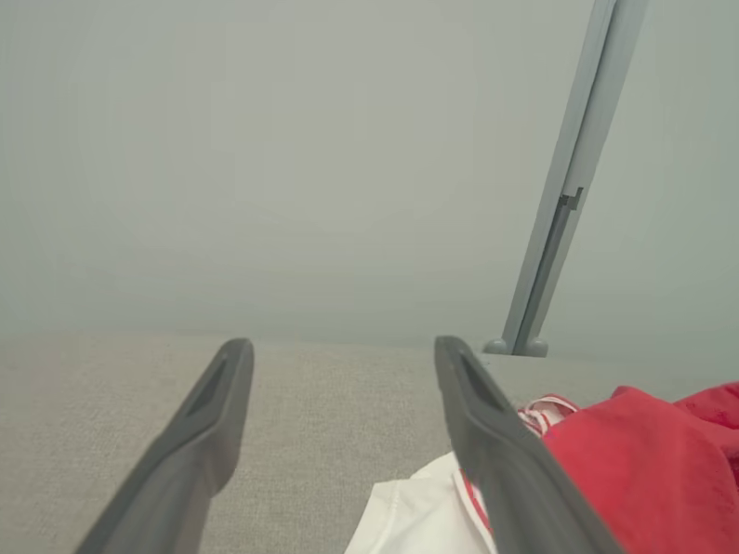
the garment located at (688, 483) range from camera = 22.6 centimetres
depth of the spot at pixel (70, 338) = 43.3 centimetres
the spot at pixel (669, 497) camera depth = 21.8 centimetres
